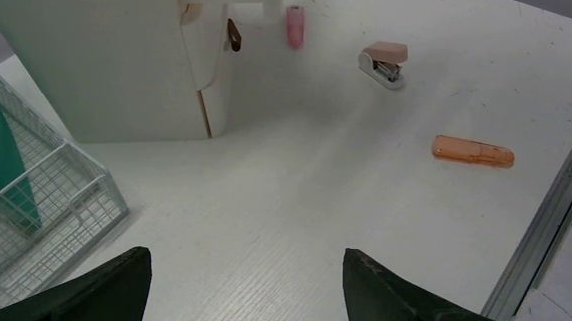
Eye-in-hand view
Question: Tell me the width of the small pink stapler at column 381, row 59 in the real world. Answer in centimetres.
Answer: Close to 5.6 centimetres.

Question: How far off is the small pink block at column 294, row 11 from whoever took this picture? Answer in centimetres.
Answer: Its depth is about 57.6 centimetres.

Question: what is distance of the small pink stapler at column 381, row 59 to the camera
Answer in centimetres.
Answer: The small pink stapler at column 381, row 59 sits about 48.8 centimetres away.

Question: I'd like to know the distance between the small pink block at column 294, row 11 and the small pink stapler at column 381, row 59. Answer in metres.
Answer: About 0.171 metres, straight-line.

